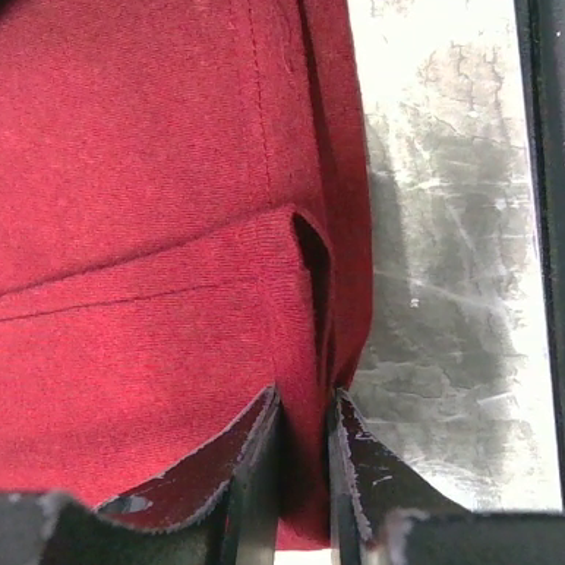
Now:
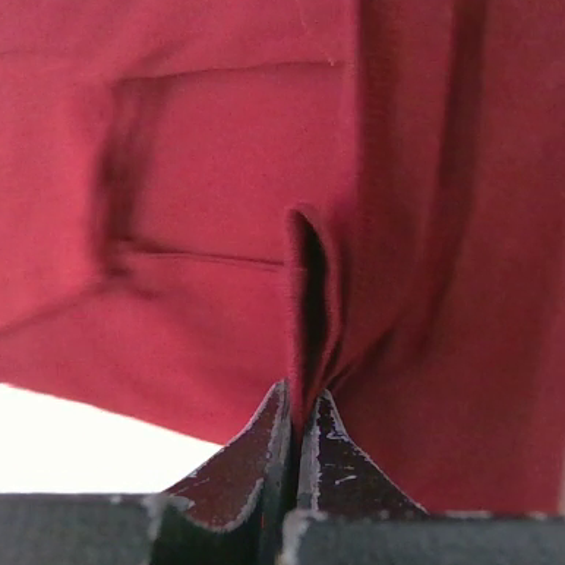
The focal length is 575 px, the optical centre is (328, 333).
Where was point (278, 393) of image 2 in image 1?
on the gripper
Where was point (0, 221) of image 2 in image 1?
out of view
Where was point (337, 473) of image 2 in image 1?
on the gripper
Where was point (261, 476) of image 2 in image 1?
on the gripper
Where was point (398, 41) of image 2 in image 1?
out of view
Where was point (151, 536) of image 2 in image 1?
on the gripper
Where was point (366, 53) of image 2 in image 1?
out of view
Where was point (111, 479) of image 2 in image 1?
out of view
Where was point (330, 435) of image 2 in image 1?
on the gripper
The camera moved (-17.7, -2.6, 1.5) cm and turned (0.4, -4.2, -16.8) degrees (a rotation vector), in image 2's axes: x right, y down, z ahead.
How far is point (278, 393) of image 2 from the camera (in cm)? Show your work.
In image 1: it moves with the camera, so can't triangulate
Estimated depth ≈ 13.8 cm
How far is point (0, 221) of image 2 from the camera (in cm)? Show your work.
In image 1: out of view, so can't triangulate
Estimated depth ≈ 33.8 cm
